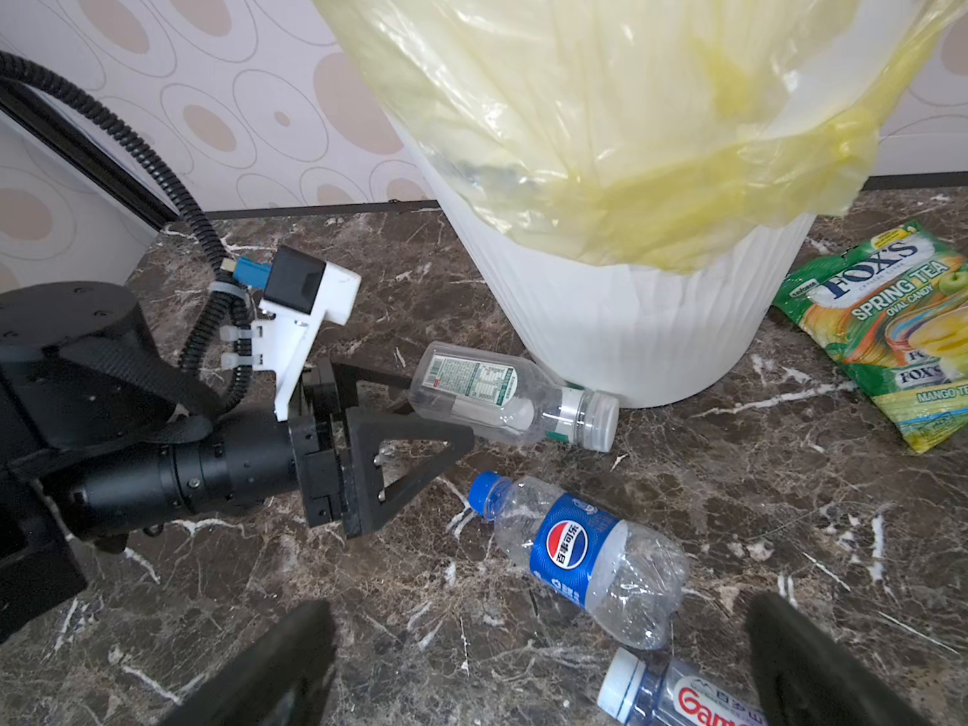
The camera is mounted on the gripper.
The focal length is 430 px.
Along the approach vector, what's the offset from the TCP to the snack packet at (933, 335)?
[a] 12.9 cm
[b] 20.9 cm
b
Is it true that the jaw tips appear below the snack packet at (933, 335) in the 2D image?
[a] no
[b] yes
b
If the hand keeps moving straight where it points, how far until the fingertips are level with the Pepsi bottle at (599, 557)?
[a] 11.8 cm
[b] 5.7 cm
a
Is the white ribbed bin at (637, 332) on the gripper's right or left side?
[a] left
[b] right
b
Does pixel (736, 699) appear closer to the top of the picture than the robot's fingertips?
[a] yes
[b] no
b
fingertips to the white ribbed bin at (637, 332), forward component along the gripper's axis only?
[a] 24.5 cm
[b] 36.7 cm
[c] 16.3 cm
c
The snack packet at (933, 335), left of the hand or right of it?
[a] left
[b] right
b
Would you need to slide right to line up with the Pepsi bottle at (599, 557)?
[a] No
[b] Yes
b
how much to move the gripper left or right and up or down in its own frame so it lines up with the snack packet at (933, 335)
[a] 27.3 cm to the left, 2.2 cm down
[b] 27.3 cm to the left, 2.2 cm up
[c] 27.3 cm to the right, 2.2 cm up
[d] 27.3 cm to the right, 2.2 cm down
d
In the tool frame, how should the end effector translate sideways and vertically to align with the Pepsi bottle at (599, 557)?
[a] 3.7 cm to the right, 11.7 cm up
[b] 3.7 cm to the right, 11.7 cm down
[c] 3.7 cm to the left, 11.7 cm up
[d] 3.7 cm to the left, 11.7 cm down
b
